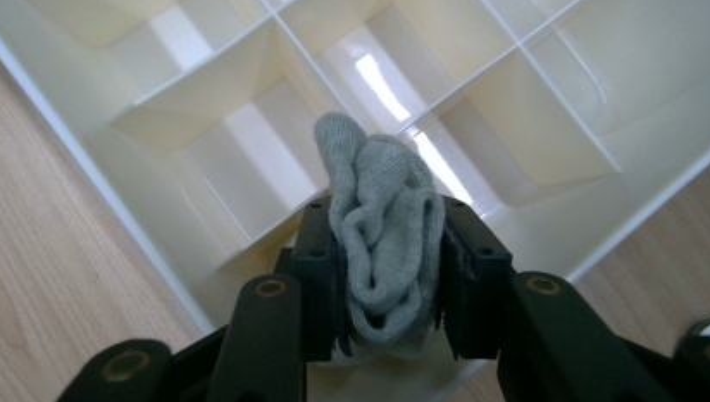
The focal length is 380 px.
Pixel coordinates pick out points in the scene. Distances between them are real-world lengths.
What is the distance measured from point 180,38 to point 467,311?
0.168m

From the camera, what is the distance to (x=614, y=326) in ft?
0.572

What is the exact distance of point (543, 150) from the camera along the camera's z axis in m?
0.156

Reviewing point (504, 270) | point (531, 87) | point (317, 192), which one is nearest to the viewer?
point (504, 270)

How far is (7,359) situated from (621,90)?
11.58 inches

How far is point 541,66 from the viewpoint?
0.596ft

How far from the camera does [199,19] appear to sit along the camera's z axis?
169 millimetres

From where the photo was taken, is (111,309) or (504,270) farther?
(111,309)

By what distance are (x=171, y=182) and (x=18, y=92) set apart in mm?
86

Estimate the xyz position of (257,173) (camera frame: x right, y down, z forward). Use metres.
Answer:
(-0.043, -0.012, 0.165)

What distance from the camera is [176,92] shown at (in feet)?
0.413

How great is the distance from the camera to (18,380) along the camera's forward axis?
151 mm

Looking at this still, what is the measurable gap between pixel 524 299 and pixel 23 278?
19.2cm

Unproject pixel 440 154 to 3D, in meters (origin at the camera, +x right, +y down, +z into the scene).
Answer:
(0.039, -0.021, 0.172)

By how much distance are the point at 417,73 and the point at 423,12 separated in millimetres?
25

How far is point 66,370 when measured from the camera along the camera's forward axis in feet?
0.501

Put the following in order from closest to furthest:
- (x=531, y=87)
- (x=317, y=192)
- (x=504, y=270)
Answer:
(x=504, y=270)
(x=531, y=87)
(x=317, y=192)

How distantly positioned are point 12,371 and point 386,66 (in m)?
0.204

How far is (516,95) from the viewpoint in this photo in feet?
0.488

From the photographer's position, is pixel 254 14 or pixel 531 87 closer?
pixel 531 87

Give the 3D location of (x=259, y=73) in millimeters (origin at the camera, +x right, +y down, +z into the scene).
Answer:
(-39, -52, 152)

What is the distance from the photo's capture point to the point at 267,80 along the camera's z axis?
6.33 inches
